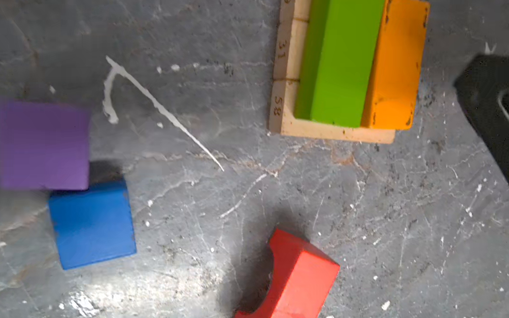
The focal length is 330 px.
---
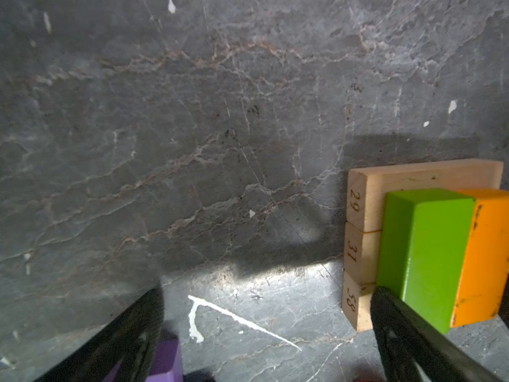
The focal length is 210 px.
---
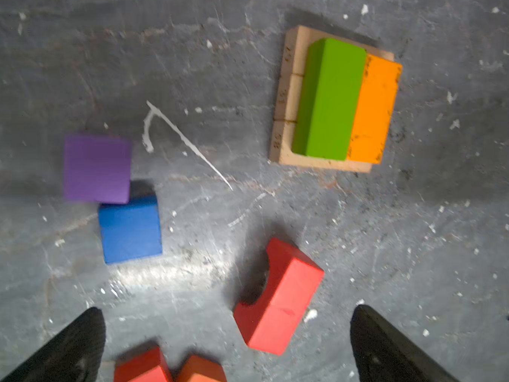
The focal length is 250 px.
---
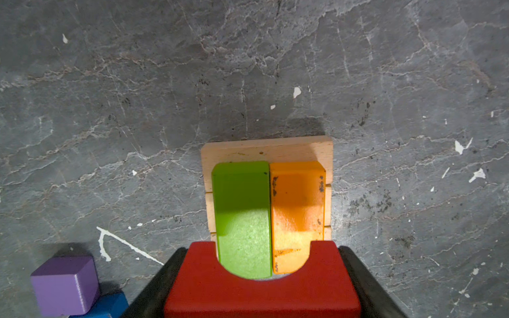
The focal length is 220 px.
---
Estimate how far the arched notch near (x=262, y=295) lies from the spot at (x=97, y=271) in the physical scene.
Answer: Roughly 5.9 inches
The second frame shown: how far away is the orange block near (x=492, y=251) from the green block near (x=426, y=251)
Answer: Roughly 1.4 inches
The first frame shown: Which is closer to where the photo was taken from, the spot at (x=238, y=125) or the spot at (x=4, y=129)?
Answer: The spot at (x=4, y=129)
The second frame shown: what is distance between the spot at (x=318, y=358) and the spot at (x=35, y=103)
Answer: Roughly 6.7 inches
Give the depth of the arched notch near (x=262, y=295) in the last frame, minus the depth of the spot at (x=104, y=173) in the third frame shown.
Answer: -1.8 inches
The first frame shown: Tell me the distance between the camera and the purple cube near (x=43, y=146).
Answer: Roughly 4.8 inches
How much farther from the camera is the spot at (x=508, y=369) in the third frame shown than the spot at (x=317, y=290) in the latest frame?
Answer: 12.8 inches
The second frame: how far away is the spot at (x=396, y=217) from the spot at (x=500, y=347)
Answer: Roughly 6.7 inches
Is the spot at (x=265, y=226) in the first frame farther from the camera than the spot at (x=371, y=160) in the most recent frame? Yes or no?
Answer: Yes
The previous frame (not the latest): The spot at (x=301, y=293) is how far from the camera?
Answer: Roughly 6.7 inches
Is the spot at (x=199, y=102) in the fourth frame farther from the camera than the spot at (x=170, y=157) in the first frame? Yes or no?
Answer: No
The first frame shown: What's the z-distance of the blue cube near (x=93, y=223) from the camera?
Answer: Roughly 5.2 inches
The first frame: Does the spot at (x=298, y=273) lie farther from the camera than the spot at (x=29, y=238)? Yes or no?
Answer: Yes
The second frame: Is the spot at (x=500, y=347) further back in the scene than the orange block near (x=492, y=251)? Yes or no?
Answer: Yes
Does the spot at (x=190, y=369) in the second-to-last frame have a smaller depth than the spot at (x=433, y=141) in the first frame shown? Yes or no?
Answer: Yes
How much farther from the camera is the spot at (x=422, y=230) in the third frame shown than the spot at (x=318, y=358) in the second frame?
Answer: 5.1 inches
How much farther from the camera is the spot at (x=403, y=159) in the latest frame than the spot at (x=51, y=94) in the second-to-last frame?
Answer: 1.1 inches
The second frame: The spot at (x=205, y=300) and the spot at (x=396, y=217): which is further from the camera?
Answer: The spot at (x=205, y=300)
